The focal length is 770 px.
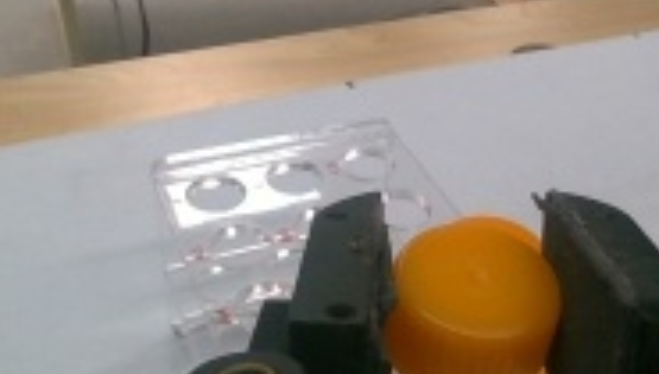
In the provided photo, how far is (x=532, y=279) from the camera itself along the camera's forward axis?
0.341 feet

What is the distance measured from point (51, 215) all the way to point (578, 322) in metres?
0.278

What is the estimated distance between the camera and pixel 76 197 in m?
0.338

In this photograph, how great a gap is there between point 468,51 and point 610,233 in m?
0.417

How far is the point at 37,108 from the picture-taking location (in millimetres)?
427

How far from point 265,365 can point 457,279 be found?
0.038 meters

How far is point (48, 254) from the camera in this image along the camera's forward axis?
308mm

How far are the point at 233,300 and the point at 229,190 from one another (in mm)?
45

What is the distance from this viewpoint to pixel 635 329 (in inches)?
2.92

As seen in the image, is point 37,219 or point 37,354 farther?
point 37,219

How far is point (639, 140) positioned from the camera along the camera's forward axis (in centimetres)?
38.7

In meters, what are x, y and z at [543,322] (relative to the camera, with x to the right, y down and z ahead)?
(0.027, 0.017, 0.096)

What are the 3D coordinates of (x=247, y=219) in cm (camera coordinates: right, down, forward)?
(-2.2, 0.9, 21.8)

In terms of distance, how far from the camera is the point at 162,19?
200.3cm

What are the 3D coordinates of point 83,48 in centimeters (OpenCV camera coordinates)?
(-53.5, -30.1, 176.0)

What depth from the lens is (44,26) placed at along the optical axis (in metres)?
2.021

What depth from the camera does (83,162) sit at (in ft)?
1.178

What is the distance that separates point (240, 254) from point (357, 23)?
1.884 meters

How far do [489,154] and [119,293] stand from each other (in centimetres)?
18.3
